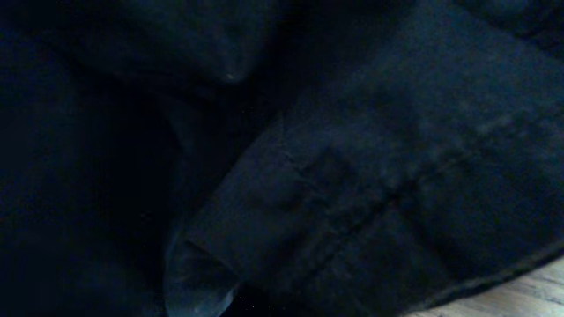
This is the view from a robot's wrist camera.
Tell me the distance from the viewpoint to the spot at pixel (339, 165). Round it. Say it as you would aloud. nine centimetres
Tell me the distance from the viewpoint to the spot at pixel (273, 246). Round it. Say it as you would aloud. nine centimetres
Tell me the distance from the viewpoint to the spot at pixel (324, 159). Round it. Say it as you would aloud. nine centimetres
